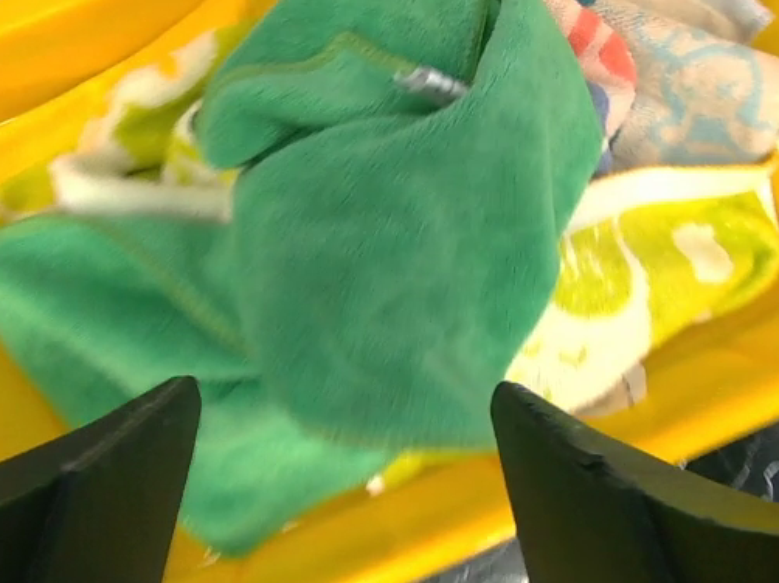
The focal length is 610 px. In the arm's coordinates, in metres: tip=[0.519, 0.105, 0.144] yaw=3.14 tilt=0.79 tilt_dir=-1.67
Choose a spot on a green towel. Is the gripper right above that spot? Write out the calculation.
Green towel: pixel (348, 323)
Going straight down, the gripper lands at: (336, 378)
Error right in the image: about 0.003 m
Error up in the image: about 0.016 m
Image right, in the arm's axes = (cos(yaw), sin(yaw)) = (cos(3.14), sin(3.14)) = (-1.000, 0.002)
Image up, in the arm's axes = (-sin(yaw), cos(yaw)) = (-0.002, -1.000)
Move = error right * image right + error up * image up = 0.003 * (-1.000, 0.002) + 0.016 * (-0.002, -1.000) = (-0.003, -0.016) m
Target = tip + move = (0.519, 0.105) + (-0.003, -0.016) = (0.516, 0.089) m
Distance to move = sqrt((-0.003)^2 + (-0.016)^2) = 0.016 m
Lined up (within 0.02 m)? 0.016 < 0.02, so yes
